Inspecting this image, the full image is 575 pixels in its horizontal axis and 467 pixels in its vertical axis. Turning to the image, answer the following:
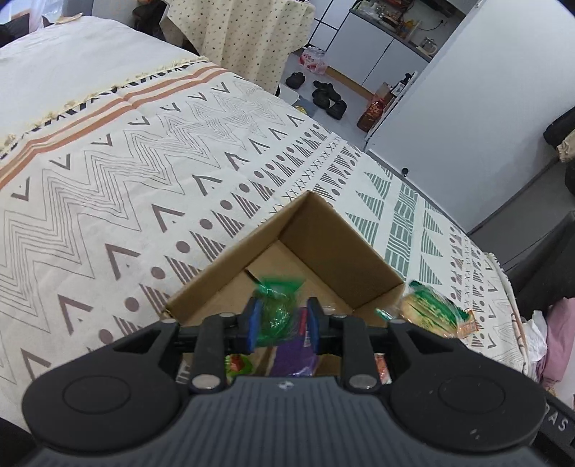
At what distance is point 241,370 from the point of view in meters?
0.221

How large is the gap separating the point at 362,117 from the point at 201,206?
68.87 inches

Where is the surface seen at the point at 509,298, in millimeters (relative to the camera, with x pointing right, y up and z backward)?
(639, -168, -549)

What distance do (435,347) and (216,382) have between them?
0.070 meters

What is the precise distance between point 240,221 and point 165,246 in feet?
0.352

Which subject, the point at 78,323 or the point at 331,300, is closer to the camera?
the point at 78,323

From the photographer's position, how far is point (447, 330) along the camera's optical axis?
6.22 inches

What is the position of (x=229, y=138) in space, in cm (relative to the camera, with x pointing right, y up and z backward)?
(-10.0, 18.0, -44.6)

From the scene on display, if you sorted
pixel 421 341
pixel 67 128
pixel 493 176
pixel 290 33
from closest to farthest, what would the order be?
pixel 421 341 < pixel 67 128 < pixel 290 33 < pixel 493 176

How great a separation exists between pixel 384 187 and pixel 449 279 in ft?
0.819

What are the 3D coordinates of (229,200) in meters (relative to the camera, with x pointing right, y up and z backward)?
(-0.076, 0.054, -0.362)

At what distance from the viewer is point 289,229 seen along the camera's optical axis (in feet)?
1.080

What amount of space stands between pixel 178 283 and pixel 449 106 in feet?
5.013

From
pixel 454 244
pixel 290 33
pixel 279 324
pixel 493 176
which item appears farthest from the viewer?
pixel 493 176

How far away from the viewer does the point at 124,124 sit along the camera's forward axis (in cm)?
36.7

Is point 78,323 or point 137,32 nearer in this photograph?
point 78,323

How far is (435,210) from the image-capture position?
24.24 inches

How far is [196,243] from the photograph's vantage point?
1.002 ft

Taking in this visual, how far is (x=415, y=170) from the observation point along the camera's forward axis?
1.470 metres

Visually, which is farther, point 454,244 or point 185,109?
point 454,244

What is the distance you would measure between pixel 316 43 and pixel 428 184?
2197 millimetres

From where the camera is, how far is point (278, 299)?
0.145m

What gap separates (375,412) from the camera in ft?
0.157
